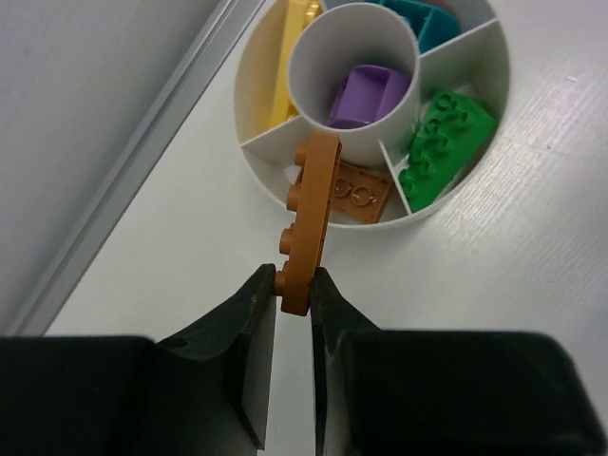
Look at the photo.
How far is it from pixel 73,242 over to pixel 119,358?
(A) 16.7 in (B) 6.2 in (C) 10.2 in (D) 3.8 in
A
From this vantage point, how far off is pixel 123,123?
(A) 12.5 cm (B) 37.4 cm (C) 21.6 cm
B
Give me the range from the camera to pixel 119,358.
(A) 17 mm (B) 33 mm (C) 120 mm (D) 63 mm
B
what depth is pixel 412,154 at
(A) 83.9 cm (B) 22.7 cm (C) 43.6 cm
B
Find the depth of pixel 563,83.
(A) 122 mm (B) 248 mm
B
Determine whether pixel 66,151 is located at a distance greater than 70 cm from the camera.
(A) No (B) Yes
A
